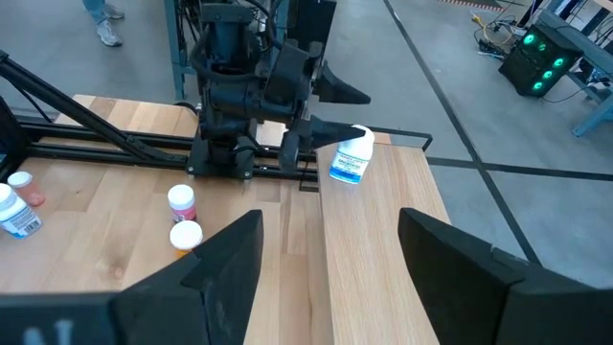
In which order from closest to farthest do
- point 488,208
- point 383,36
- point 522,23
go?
1. point 488,208
2. point 383,36
3. point 522,23

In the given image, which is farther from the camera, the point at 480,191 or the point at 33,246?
the point at 480,191

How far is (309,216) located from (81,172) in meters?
0.432

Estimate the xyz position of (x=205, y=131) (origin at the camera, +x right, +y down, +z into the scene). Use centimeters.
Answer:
(-17.0, -6.4, 52.4)

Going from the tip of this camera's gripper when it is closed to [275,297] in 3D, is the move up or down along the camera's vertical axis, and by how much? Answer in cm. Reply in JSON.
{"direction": "down", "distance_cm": 18.2}

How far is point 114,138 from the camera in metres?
0.541

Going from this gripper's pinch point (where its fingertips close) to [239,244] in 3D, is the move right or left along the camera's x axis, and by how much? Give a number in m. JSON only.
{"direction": "left", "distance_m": 0.027}

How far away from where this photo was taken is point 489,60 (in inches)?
111.23

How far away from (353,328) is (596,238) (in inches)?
76.70

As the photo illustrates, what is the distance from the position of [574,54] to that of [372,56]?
1366 mm

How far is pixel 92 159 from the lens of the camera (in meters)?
0.581

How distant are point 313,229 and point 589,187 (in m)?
2.153

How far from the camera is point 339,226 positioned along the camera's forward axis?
416 mm

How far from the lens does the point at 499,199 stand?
164.3 centimetres

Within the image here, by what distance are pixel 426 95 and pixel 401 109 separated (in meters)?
0.326

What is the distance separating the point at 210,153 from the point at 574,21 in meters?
3.548

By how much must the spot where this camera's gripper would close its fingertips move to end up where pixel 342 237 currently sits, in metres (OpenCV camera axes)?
(0.038, 0.070, 0.297)

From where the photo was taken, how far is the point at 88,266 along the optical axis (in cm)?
46.2

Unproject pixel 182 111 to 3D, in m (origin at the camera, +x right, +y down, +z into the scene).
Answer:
(-0.288, -0.136, 0.722)

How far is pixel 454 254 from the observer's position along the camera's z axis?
0.242ft

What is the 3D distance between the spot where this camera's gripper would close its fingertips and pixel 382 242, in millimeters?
325

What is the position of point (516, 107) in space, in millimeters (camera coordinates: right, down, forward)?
(1615, -472, 2330)

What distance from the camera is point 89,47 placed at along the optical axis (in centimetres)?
192.7

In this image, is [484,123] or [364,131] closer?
[364,131]

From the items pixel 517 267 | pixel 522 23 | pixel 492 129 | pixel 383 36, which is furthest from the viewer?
pixel 522 23

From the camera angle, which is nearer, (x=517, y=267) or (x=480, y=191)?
(x=517, y=267)

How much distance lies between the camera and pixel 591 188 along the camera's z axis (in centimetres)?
186.1
